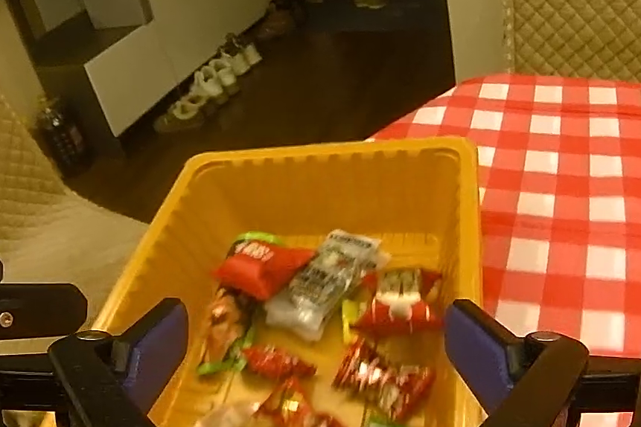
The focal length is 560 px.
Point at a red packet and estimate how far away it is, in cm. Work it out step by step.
Pixel: (255, 260)
Edge pixels: (258, 303), (269, 242)
Span in the image = √((269 − 258)² + (303 − 242)²) = 62 px
Physical span ≈ 4.1 cm
Depth = focal length × physical span ÷ span in the image = 560 × 4.1 ÷ 62 = 37.0 cm
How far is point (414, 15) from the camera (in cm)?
271.5
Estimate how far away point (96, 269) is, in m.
0.97
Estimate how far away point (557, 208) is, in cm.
39.5
